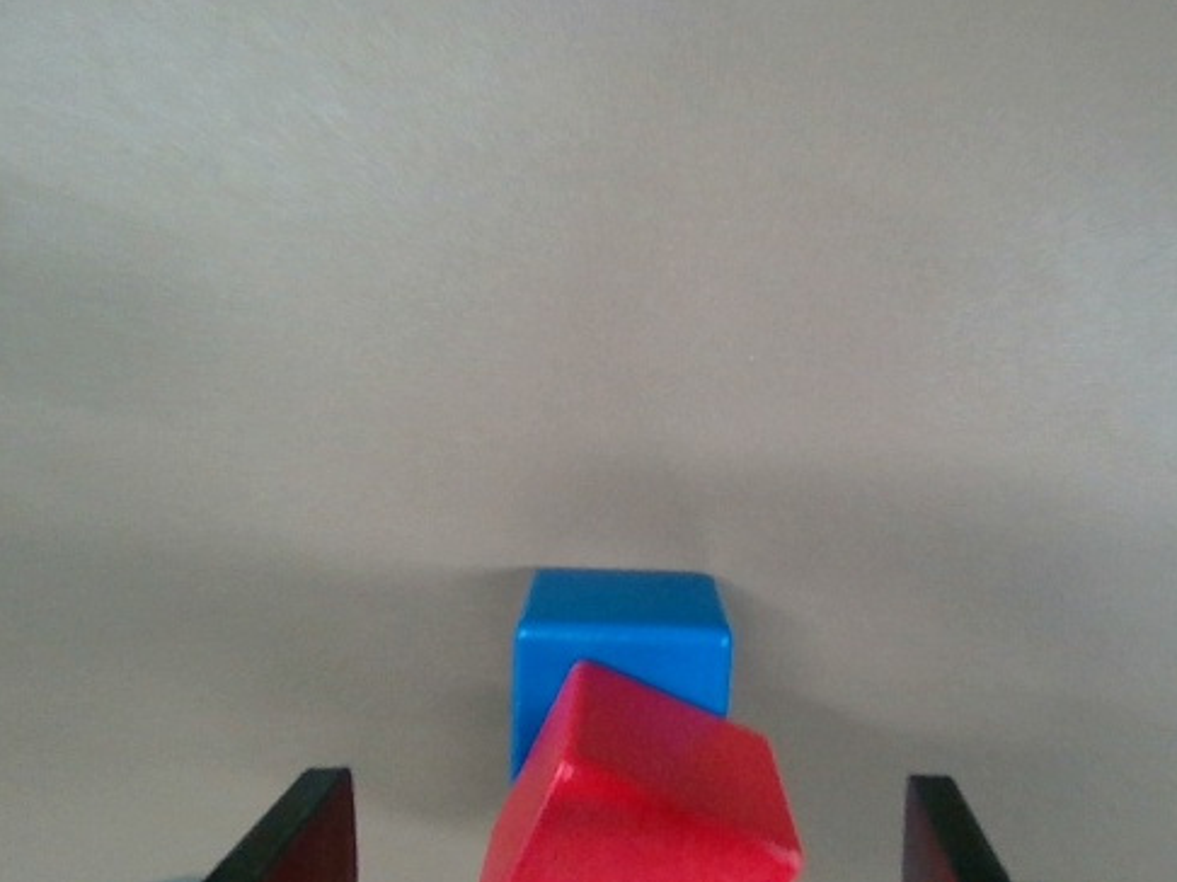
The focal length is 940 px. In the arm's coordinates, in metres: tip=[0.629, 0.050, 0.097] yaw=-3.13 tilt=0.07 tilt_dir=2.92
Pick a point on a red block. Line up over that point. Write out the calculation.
Red block: at (628, 861)
Where the gripper would land: (639, 798)
Error right in the image: about -0.002 m
Error up in the image: about -0.011 m
Image right, in the arm's axes = (cos(yaw), sin(yaw)) = (cos(-3.13), sin(-3.13)) = (-1.000, -0.012)
Image up, in the arm's axes = (-sin(yaw), cos(yaw)) = (0.012, -1.000)
Move = error right * image right + error up * image up = -0.002 * (-1.000, -0.012) + (-0.011) * (0.012, -1.000) = (0.002, 0.011) m
Target = tip + move = (0.629, 0.050) + (0.002, 0.011) = (0.631, 0.061) m
Distance to move = sqrt(0.002^2 + 0.011^2) = 0.011 m
Lined up to begin with (within 0.02 m)? 0.011 < 0.02, so yes
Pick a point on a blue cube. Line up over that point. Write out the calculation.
Blue cube: at (623, 643)
Where the gripper would land: (639, 798)
Error right in the image: about -0.003 m
Error up in the image: about 0.011 m
Image right, in the arm's axes = (cos(yaw), sin(yaw)) = (cos(-3.13), sin(-3.13)) = (-1.000, -0.012)
Image up, in the arm's axes = (-sin(yaw), cos(yaw)) = (0.012, -1.000)
Move = error right * image right + error up * image up = -0.003 * (-1.000, -0.012) + 0.011 * (0.012, -1.000) = (0.003, -0.011) m
Target = tip + move = (0.629, 0.050) + (0.003, -0.011) = (0.632, 0.039) m
Distance to move = sqrt(0.003^2 + (-0.011)^2) = 0.011 m
Lined up to begin with (within 0.02 m)? 0.011 < 0.02, so yes
